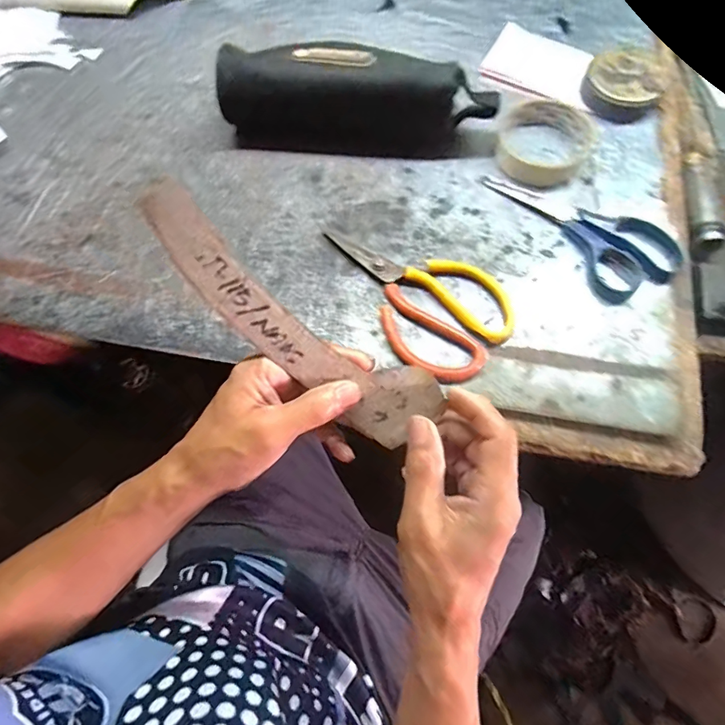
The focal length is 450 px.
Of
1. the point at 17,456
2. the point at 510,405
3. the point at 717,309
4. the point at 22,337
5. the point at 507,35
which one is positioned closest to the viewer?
the point at 510,405

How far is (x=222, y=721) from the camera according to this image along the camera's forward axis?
25.0cm

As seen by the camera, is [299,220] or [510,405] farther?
[299,220]

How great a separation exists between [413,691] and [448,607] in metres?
0.08

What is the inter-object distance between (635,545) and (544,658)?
345mm

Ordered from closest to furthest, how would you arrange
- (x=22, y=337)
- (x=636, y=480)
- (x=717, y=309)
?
(x=717, y=309)
(x=22, y=337)
(x=636, y=480)

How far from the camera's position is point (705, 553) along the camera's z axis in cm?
99.1

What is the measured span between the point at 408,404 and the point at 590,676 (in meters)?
1.14

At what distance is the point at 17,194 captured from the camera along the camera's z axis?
0.44m

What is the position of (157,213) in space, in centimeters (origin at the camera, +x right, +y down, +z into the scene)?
(-11.2, -8.2, 24.5)

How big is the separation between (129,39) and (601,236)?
542 mm

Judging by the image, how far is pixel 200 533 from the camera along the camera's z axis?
1.719 feet

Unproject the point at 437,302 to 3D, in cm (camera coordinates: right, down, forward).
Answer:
(6.4, -5.1, 38.1)

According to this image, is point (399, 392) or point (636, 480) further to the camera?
point (636, 480)

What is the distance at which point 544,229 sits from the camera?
398mm

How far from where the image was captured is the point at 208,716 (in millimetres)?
253

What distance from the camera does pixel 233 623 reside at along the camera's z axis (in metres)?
0.38

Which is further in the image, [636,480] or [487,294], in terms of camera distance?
[636,480]

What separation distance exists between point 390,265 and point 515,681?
1.14 m

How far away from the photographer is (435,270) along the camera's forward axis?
0.39 metres

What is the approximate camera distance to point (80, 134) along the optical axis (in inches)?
18.19

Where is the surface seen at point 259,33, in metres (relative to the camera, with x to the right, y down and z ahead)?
(-0.117, -0.374, 0.510)

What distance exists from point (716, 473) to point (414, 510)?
943 mm
